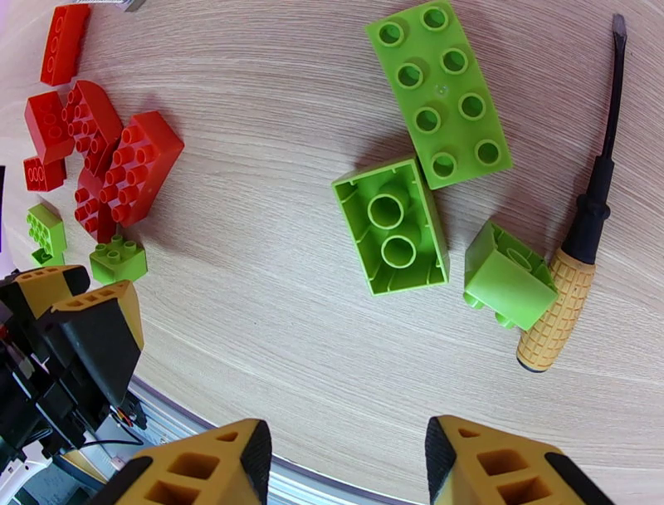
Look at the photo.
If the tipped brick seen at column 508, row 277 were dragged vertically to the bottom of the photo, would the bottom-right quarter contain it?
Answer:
yes
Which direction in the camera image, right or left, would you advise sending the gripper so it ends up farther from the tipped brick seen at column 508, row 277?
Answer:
left
